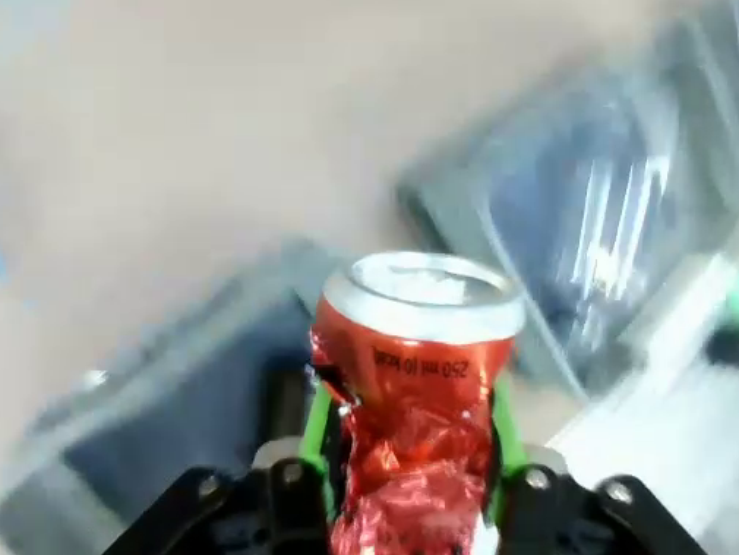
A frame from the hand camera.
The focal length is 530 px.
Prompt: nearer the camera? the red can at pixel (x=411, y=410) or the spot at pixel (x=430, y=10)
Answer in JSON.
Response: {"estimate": "red can at pixel (x=411, y=410)"}

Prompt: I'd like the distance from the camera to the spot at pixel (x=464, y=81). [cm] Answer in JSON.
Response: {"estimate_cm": 42.0}

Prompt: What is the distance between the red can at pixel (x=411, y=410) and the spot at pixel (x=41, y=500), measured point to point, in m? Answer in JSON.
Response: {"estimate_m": 0.358}

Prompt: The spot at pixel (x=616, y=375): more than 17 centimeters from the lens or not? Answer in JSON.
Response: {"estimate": true}

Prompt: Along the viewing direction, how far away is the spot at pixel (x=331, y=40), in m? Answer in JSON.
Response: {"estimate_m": 0.387}

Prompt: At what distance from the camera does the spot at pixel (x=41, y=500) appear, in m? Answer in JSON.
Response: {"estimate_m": 0.328}

